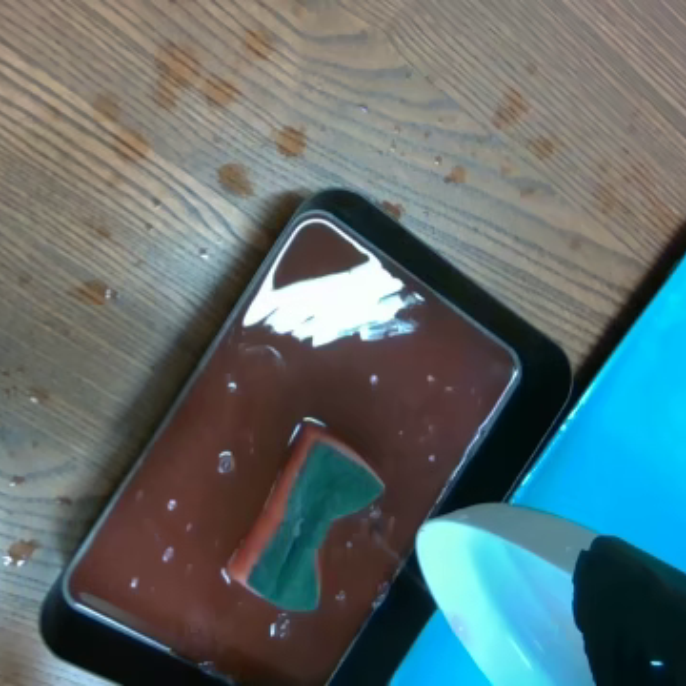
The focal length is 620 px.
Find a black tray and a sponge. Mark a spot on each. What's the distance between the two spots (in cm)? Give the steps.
Black tray: pixel (88, 641), depth ~ 32.3 cm
Sponge: pixel (328, 484), depth ~ 34.6 cm
Difference in the image plane ~ 14.9 cm
Depth difference = 34.6 - 32.3 = 2.3 cm
Total distance = sqrt(difference in the image plane**2 + depth difference**2) = sqrt(14.9**2 + 2.3**2) = 15.1 cm
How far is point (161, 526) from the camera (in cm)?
33.7
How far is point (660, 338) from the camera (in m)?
0.400
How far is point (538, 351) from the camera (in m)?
0.369
